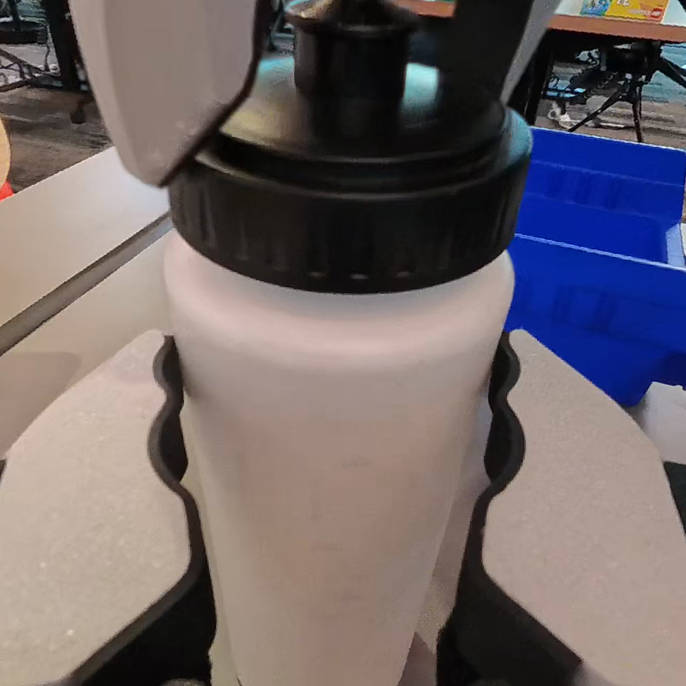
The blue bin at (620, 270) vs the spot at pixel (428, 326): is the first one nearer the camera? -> No
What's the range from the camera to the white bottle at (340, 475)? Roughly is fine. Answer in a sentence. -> From the lens, the white bottle at (340, 475) is about 11 cm away.
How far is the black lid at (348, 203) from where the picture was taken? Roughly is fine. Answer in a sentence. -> From the viewpoint of this photo, the black lid at (348, 203) is 9 cm away.
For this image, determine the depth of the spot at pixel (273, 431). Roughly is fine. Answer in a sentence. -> The camera depth at the spot at pixel (273, 431) is 11 cm.
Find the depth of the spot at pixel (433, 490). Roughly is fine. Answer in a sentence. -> The z-distance from the camera to the spot at pixel (433, 490) is 13 cm.
